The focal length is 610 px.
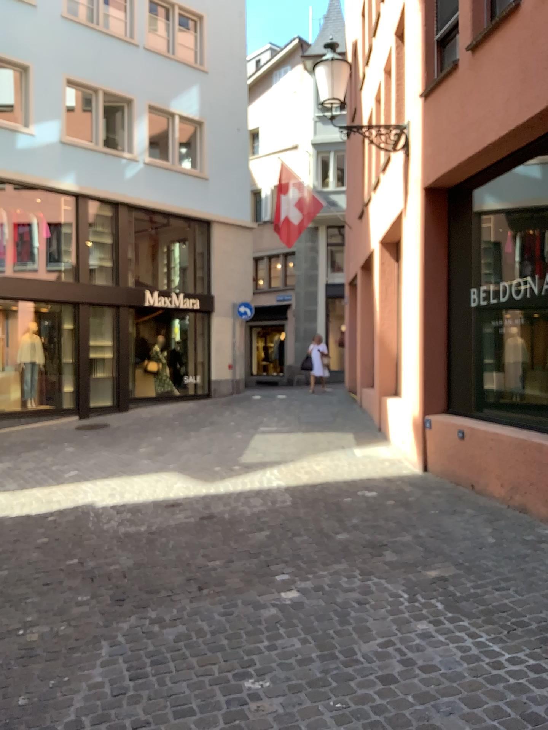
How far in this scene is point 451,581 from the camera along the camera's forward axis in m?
3.71

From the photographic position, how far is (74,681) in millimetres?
2852

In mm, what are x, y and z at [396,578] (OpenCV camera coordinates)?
(756, 1344, 3809)

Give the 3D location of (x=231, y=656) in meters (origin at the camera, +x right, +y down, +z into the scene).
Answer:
(-0.21, 1.42, 2.96)

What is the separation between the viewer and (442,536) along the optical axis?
4566 mm

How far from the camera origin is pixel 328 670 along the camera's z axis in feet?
9.07

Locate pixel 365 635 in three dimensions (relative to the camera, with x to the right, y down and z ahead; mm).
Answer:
(452, 1370, 3072)

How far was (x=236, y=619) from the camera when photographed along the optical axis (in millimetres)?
3377

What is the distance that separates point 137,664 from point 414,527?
2.57m

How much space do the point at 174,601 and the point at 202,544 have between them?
42.1 inches

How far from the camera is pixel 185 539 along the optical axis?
493 centimetres

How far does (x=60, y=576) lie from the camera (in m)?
4.28

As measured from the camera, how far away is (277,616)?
338cm

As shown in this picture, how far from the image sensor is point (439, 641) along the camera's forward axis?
298 cm
